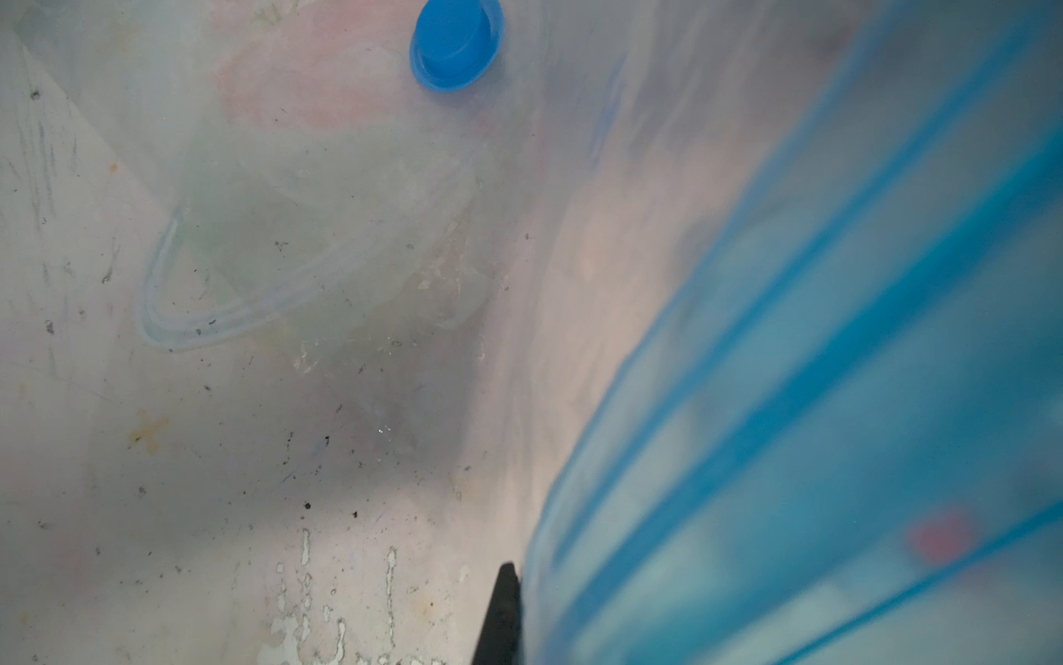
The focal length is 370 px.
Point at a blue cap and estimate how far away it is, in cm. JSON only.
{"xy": [459, 29], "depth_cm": 18.0}
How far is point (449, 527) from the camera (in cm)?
18.1
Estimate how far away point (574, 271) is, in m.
0.183
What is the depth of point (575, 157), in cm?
18.7
